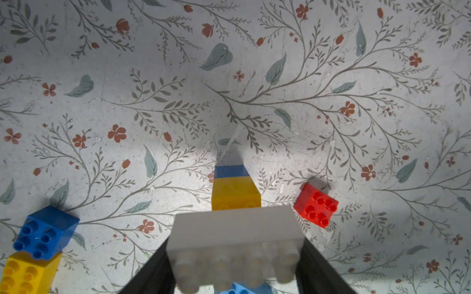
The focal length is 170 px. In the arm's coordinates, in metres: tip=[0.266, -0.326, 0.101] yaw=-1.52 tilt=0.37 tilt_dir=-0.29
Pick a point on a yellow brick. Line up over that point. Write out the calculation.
Yellow brick: at (236, 196)
Going straight down, the gripper lands at: (235, 240)
Error right in the picture ≈ 0.004 m
Error up in the picture ≈ 0.016 m
Picture right, in the arm's axes = (cos(yaw), sin(yaw)) = (cos(-1.52), sin(-1.52)) = (0.051, -0.999)
Picture up, in the arm's axes = (-sin(yaw), cos(yaw)) = (0.999, 0.051)
Move = error right * picture right + error up * picture up = 0.004 * (0.051, -0.999) + 0.016 * (0.999, 0.051) = (0.016, -0.003) m
Goal = tip + move = (0.266, -0.326) + (0.016, -0.003) = (0.282, -0.329) m
Length of the move = sqrt(0.016^2 + (-0.003)^2) = 0.016 m
Lined up to begin with (within 0.02 m)? 0.016 < 0.02, so yes
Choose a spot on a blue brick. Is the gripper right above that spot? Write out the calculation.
Blue brick: at (230, 170)
Going straight down, the gripper lands at: (235, 240)
Error right in the picture ≈ 0.005 m, after correcting for the viewing angle (in raw pixels, the point is left of the landing spot)
Error up in the picture ≈ 0.021 m
Picture right, in the arm's axes = (cos(yaw), sin(yaw)) = (cos(-1.52), sin(-1.52)) = (0.051, -0.999)
Picture up, in the arm's axes = (-sin(yaw), cos(yaw)) = (0.999, 0.051)
Move = error right * picture right + error up * picture up = 0.005 * (0.051, -0.999) + 0.021 * (0.999, 0.051) = (0.021, -0.004) m
Goal = tip + move = (0.266, -0.326) + (0.021, -0.004) = (0.287, -0.330) m
Length of the move = sqrt(0.021^2 + (-0.004)^2) = 0.021 m
Lined up (within 0.02 m)? 0.021 >= 0.02, so no
